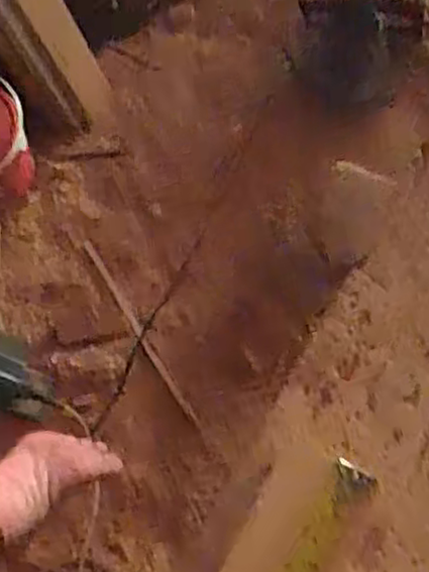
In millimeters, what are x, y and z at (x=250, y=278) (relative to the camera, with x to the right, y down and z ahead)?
(66, -13, 1296)

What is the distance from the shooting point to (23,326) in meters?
1.285

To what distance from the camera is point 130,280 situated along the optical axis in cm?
132.5

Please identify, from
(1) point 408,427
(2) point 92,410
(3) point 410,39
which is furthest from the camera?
(3) point 410,39

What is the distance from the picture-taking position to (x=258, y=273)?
1.289 m

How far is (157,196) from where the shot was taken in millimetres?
1452

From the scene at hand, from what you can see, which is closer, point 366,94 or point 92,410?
point 92,410

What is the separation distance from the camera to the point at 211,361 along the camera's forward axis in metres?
1.284

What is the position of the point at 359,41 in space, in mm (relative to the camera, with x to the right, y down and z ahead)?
(324, -545, 1572)

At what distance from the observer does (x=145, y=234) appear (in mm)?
1336

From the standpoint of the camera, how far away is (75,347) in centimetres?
127.8

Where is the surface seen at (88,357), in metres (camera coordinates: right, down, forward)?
(-0.224, 0.127, 1.270)

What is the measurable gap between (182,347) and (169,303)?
85 millimetres

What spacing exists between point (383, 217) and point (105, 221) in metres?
0.904

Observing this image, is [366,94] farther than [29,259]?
Yes

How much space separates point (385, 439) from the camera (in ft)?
1.516

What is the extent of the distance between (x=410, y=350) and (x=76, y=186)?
106.8 cm

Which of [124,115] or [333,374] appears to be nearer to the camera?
[333,374]

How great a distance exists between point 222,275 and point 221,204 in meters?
0.133

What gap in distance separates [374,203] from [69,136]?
3.320ft

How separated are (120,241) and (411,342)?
920 millimetres

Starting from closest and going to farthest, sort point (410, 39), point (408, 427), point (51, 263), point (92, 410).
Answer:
point (408, 427), point (92, 410), point (51, 263), point (410, 39)

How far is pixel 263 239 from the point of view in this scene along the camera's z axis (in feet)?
4.226
